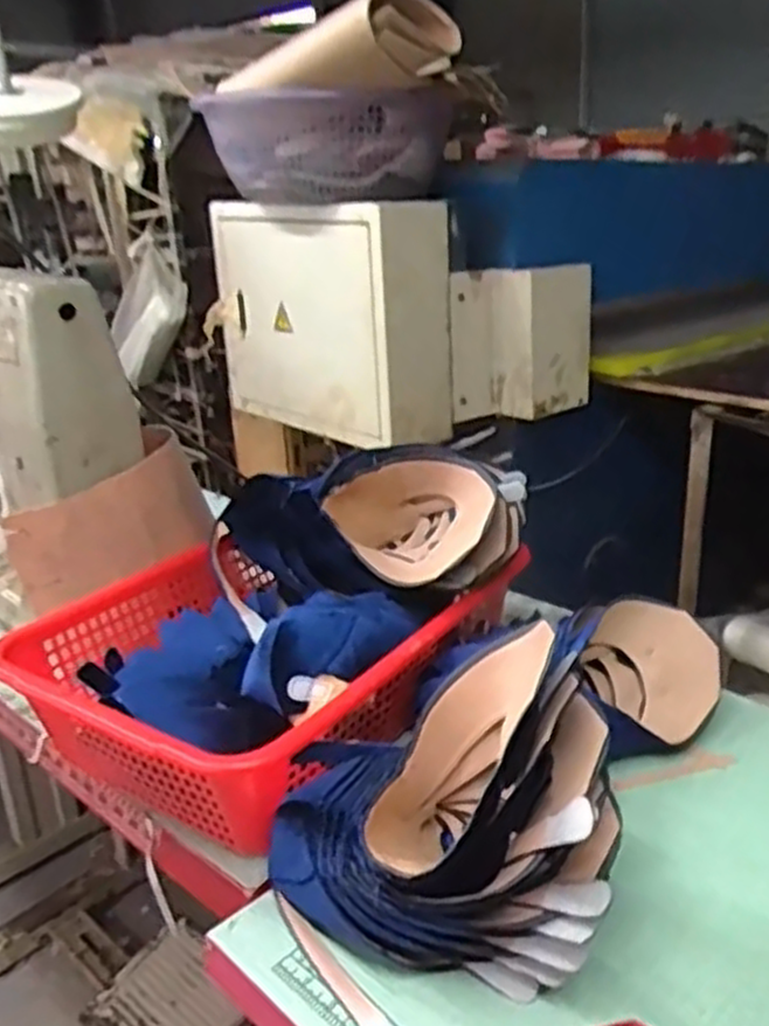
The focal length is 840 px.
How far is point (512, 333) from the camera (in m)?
1.357
